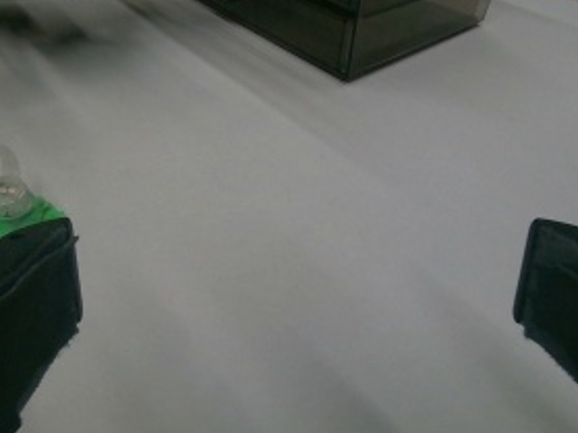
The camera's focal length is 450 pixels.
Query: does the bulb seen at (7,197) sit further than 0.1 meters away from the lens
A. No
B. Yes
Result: B. Yes
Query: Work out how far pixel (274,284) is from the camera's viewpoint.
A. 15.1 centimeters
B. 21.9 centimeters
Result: A. 15.1 centimeters
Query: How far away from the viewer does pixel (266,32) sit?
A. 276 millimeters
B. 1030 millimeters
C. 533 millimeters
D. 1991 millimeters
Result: A. 276 millimeters
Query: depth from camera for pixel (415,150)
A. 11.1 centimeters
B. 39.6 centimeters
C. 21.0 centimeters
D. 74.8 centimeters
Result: C. 21.0 centimeters
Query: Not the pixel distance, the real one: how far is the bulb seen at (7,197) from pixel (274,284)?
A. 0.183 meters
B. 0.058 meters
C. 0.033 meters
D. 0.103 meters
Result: D. 0.103 meters
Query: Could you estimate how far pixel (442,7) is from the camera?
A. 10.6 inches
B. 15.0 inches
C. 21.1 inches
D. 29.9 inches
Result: A. 10.6 inches
